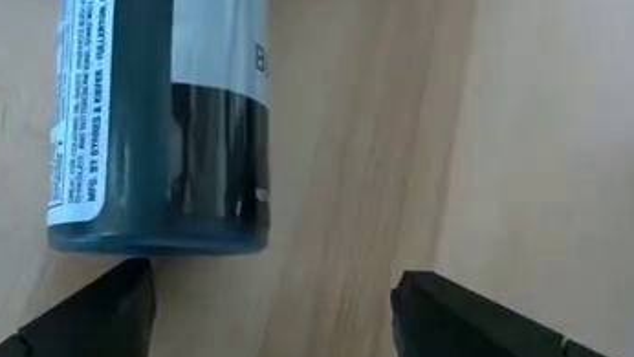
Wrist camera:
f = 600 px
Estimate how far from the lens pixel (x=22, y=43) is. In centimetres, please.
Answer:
10.3
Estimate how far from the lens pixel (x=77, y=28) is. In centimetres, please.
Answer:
8.0
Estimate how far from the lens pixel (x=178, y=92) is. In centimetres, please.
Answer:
7.9
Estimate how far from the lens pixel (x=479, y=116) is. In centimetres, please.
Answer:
14.0
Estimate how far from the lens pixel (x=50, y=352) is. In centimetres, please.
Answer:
6.5
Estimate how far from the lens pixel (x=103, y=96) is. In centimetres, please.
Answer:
7.7
